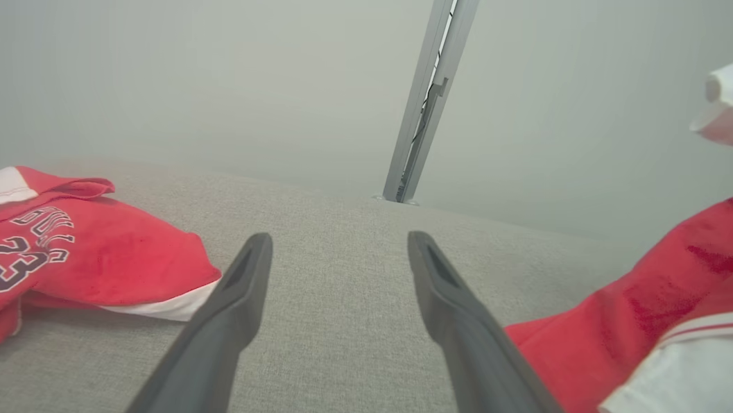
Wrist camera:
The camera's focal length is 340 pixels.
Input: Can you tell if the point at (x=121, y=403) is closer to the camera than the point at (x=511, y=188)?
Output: yes
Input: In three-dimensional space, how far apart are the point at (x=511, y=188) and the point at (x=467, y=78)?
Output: 10.0 inches
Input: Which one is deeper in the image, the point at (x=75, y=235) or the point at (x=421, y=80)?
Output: the point at (x=421, y=80)
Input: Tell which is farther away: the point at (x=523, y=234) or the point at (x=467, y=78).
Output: the point at (x=467, y=78)
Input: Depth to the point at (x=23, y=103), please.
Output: 25.6 inches
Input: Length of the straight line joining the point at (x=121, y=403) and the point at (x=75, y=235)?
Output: 4.0 inches
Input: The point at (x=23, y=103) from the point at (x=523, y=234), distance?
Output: 38.3 inches
